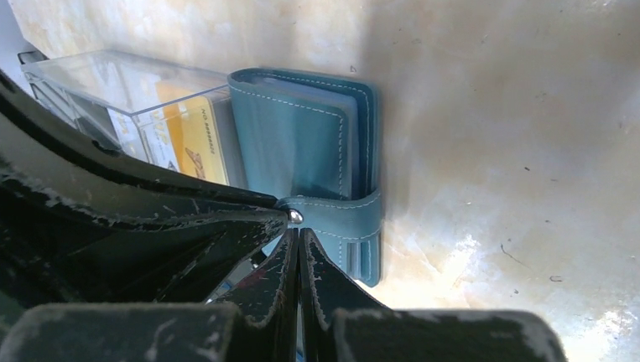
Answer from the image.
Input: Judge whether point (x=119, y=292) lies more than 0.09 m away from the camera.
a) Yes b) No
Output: a
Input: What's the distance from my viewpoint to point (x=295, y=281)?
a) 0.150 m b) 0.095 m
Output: b
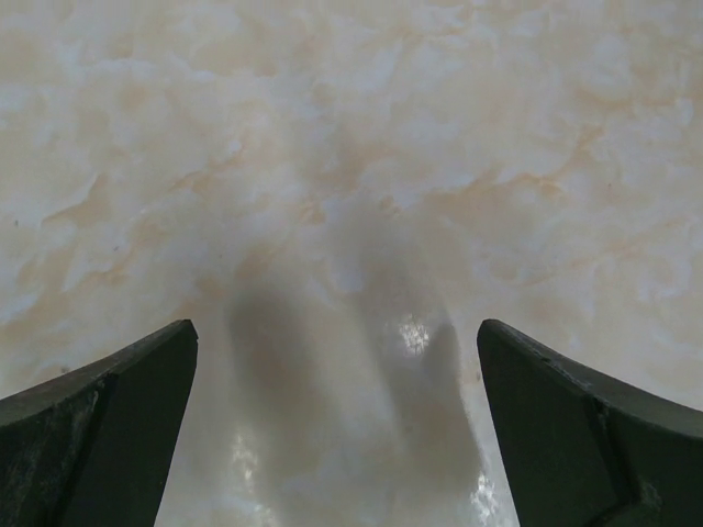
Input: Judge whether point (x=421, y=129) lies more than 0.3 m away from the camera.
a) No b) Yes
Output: a
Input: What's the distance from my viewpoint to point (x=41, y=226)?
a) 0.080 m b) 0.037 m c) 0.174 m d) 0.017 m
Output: c
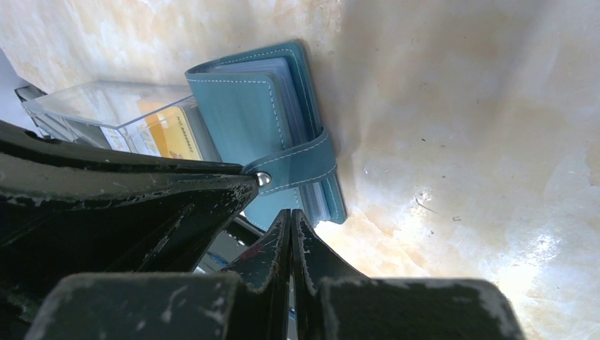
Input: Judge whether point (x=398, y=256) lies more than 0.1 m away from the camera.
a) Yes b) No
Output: a
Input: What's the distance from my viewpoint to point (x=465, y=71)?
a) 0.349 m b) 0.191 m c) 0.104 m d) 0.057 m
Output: c
